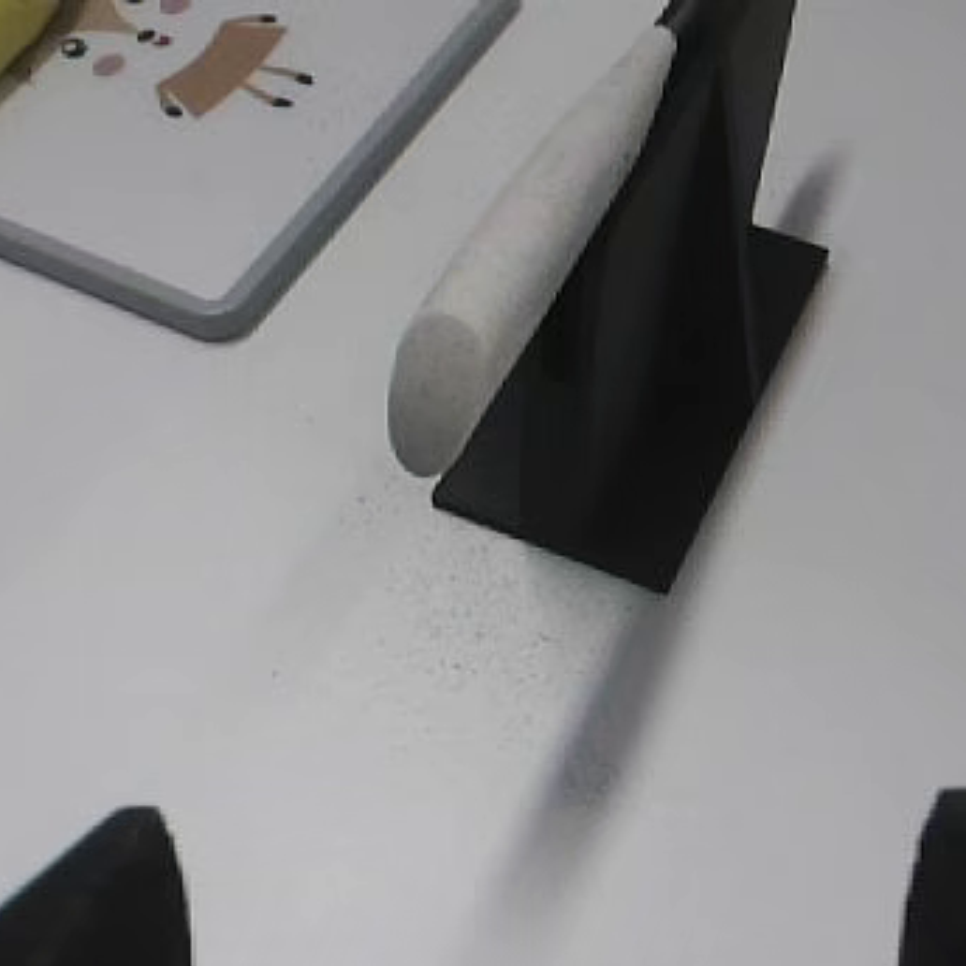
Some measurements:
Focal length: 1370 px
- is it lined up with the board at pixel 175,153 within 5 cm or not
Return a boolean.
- False
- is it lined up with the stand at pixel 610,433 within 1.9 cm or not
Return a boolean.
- False
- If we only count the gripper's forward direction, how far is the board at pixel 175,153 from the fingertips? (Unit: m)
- Roughly 0.415 m ahead of the tips.
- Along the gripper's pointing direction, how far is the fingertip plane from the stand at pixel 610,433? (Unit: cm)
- 26.9 cm in the pointing direction.
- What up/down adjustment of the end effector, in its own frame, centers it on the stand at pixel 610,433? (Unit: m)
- It's 0.037 m down.
